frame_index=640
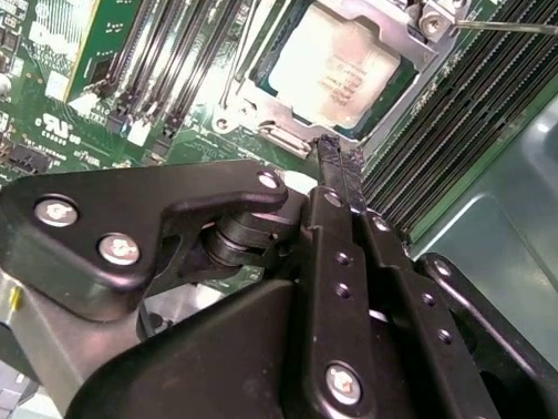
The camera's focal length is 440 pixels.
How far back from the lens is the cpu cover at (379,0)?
15.8cm

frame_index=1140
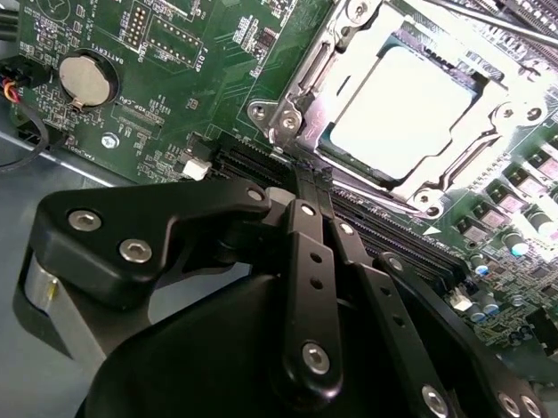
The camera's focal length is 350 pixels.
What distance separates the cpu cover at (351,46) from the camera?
12.3cm

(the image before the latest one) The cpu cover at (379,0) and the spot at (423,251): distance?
12.6cm

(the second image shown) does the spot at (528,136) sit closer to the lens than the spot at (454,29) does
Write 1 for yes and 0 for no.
0

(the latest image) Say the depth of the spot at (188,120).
15.1cm

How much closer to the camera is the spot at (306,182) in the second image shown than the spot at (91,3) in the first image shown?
2.8cm

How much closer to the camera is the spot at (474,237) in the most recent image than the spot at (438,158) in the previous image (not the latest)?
3.6cm

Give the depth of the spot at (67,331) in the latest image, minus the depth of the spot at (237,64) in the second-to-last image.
-11.2cm

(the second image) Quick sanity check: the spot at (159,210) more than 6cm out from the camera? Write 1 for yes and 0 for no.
1

